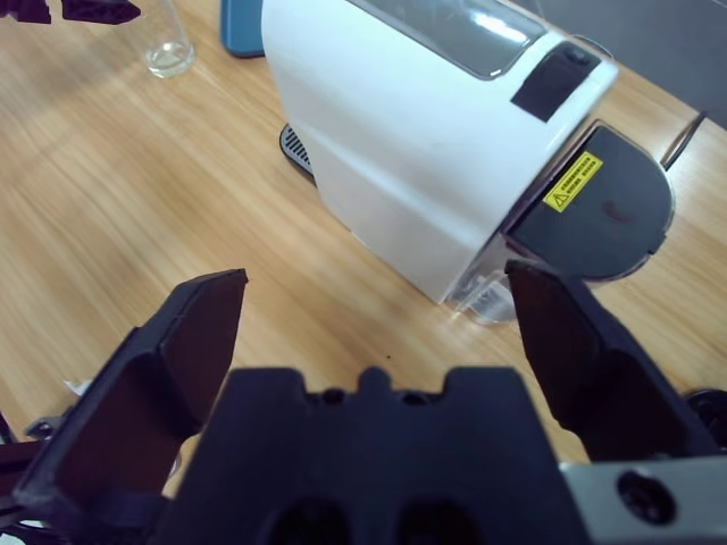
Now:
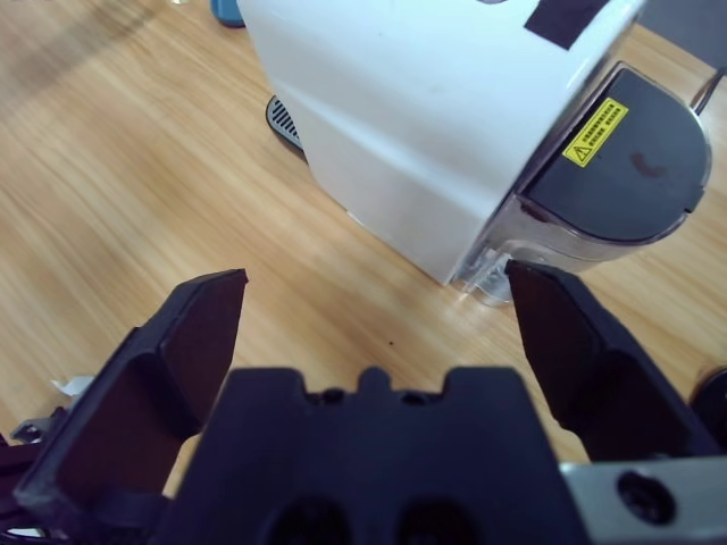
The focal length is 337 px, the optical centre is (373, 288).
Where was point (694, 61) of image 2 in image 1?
[678, 104]
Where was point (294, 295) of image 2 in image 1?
[299, 309]
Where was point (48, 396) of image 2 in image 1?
[60, 396]
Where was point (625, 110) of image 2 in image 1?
[600, 163]
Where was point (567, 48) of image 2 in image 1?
[545, 121]
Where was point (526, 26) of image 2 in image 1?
[512, 101]
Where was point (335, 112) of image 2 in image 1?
[347, 150]
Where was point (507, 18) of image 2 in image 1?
[496, 92]
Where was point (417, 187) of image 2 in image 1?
[417, 219]
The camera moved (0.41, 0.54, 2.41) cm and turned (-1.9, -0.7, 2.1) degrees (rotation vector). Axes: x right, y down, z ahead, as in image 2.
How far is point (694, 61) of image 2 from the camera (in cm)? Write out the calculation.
Same point in image 1: (678, 104)
Lens distortion: too large to triangulate
Depth: about 38.1 cm
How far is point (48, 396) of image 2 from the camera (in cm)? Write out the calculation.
Same point in image 1: (60, 396)
Lens distortion: too large to triangulate
Depth: about 30.9 cm
